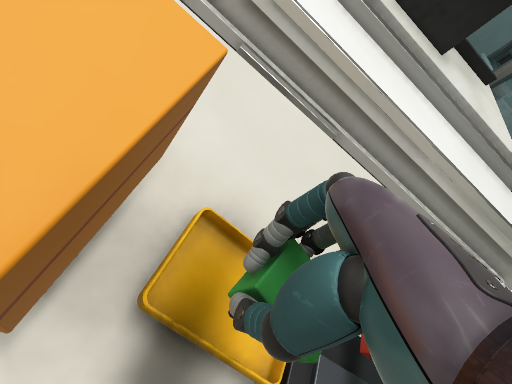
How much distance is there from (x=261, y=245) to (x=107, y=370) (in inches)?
6.09

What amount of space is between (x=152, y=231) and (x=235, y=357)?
5.60 inches

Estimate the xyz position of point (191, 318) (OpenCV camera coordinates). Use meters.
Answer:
(-0.059, 0.115, 0.259)

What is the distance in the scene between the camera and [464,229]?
2.328 ft

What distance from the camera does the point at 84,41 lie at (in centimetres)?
10.6

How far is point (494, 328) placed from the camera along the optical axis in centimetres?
6.3

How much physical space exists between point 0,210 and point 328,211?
0.357 ft

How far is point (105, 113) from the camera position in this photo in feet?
0.326

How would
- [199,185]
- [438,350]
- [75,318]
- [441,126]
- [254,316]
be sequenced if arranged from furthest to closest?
[441,126]
[199,185]
[75,318]
[254,316]
[438,350]

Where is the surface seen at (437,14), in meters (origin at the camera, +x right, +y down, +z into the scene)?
(0.501, -0.490, 0.785)

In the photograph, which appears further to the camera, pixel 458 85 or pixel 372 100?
pixel 458 85

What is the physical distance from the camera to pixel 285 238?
0.179 metres

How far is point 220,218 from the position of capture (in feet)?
0.971

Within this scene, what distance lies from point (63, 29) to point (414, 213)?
0.146m

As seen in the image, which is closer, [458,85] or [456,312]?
[456,312]

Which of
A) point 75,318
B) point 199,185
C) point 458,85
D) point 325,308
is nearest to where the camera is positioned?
point 325,308

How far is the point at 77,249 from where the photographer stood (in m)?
0.160

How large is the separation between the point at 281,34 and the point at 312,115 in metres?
0.160

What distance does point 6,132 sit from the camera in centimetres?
8.0

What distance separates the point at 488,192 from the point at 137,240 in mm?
834

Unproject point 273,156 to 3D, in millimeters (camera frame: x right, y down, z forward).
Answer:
(26, -52, 419)

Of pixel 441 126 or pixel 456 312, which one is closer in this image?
pixel 456 312

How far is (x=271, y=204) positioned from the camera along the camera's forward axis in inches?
14.84
